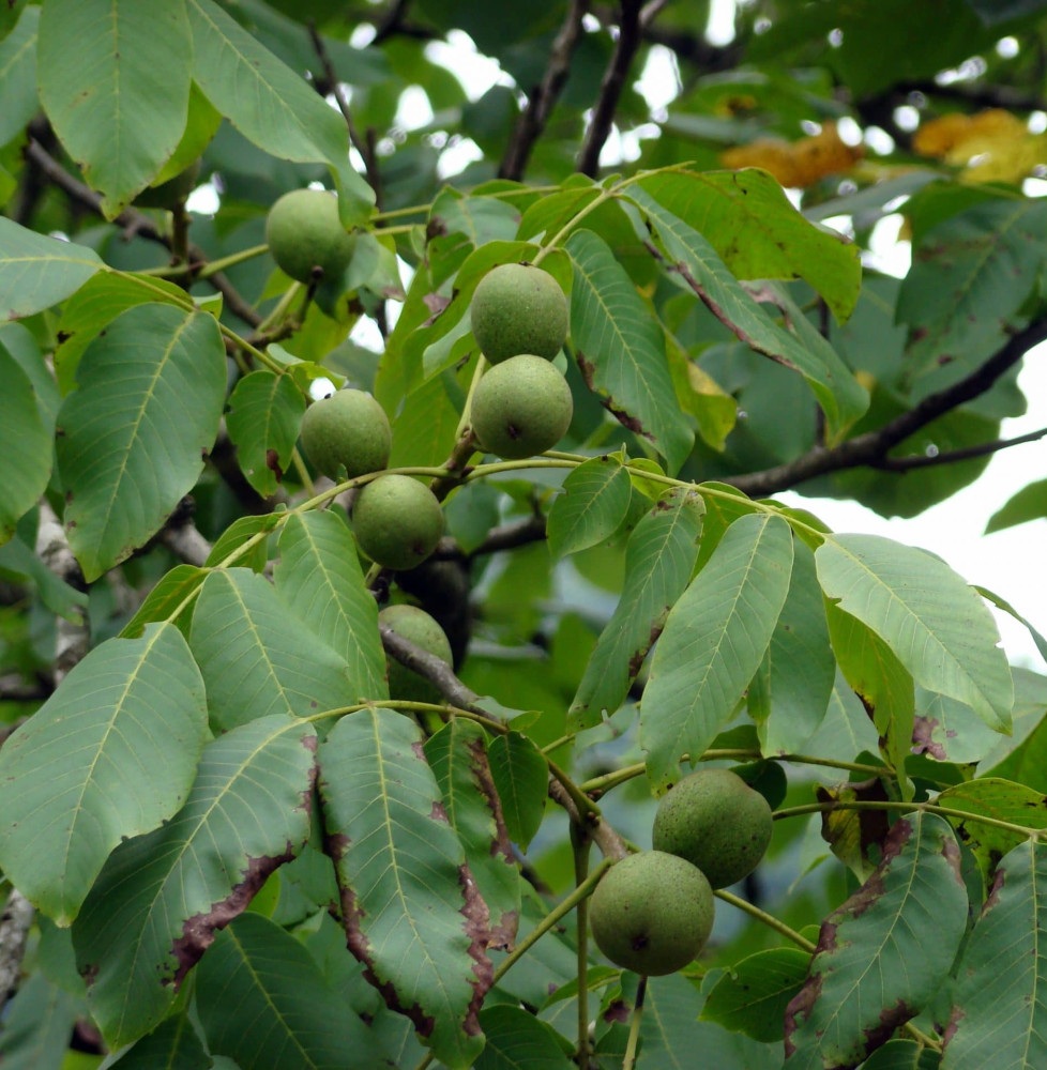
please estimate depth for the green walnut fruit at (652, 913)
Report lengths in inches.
About 26.0 inches.
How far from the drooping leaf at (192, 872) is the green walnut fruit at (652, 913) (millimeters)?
About 161 millimeters.
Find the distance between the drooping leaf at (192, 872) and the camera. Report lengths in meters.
About 0.611 meters.
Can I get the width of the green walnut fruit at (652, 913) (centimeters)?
About 4.5 centimeters.
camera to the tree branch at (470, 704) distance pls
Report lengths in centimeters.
About 74.5 centimeters.
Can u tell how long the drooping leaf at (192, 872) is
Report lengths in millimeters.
About 117 millimeters.
